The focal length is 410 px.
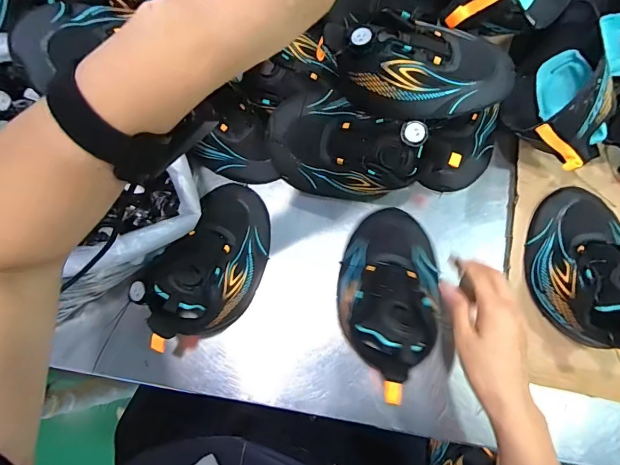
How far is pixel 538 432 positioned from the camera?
34.0 cm

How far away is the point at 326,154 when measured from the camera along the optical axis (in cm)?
46.4

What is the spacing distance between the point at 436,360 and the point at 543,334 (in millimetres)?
125

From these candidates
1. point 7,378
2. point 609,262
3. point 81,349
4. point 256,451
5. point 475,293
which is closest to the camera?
point 7,378

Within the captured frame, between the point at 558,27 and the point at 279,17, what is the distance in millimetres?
474

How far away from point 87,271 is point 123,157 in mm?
172

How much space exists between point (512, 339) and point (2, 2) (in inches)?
21.42

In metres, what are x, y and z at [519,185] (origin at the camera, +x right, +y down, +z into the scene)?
(0.261, -0.059, 0.505)

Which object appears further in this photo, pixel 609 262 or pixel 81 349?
pixel 81 349

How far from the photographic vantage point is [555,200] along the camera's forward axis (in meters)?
0.49

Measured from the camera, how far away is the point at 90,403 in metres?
0.79

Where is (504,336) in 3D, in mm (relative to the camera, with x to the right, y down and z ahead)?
(168, 90, 351)

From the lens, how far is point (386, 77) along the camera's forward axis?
0.41 metres

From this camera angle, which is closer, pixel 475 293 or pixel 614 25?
pixel 475 293

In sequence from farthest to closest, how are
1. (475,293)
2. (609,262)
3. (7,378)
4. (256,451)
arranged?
(609,262) → (475,293) → (256,451) → (7,378)

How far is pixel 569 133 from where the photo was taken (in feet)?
1.45

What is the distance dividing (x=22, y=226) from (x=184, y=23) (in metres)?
0.15

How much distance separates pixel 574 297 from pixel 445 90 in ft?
0.82

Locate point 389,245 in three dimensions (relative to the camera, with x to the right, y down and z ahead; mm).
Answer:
(92, 15, 472)

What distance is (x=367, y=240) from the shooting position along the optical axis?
480 millimetres

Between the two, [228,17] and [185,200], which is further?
[185,200]

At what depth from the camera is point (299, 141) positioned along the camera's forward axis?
47.1 cm

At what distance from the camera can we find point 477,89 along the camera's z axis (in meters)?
0.43
